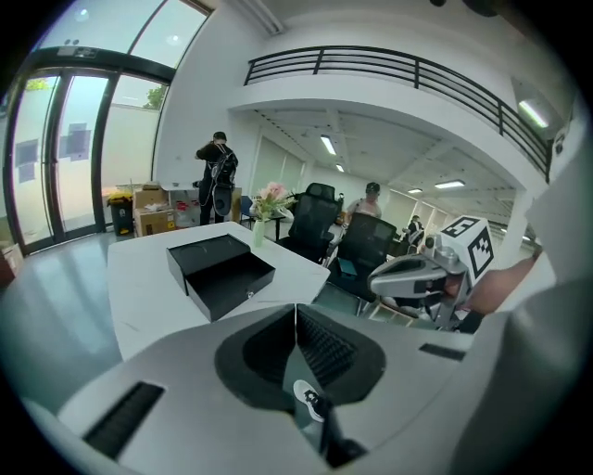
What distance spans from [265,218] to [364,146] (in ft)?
12.92

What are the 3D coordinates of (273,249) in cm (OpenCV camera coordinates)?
(-11.1, 6.9, 69.5)

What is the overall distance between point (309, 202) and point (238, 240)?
1180 millimetres

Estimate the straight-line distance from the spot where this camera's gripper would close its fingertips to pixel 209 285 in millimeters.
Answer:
374

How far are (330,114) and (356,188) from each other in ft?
10.70

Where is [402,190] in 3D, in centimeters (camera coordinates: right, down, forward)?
(400.2, -168.2, 438.7)

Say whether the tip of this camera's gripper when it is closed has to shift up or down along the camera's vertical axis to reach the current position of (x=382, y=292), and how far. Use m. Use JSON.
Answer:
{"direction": "down", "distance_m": 0.024}

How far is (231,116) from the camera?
2.29 metres

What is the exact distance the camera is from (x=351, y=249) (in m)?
1.45

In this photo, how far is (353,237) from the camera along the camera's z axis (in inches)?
56.81

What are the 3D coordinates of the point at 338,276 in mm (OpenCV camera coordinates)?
(377, 366, 1180)

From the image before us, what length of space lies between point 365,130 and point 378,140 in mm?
467

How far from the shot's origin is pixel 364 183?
4648 millimetres

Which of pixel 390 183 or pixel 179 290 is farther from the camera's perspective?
pixel 390 183

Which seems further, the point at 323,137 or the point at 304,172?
the point at 304,172

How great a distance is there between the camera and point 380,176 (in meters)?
4.42

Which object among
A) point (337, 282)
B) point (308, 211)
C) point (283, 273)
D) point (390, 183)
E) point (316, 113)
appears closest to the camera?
point (283, 273)

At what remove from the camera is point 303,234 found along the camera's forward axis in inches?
64.30

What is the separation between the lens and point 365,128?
2290 mm

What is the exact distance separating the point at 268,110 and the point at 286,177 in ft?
9.02

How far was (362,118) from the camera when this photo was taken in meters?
1.95

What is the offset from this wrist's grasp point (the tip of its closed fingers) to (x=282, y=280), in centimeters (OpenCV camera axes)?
(-5.7, 10.9, 37.9)

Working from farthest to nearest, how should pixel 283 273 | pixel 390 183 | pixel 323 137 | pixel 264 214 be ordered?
pixel 390 183
pixel 323 137
pixel 264 214
pixel 283 273

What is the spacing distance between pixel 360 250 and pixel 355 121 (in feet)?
8.44

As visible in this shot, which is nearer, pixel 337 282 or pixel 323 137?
pixel 337 282

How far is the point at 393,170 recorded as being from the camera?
3.93 metres

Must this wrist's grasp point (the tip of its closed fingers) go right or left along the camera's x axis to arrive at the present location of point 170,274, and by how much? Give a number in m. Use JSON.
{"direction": "left", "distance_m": 0.406}
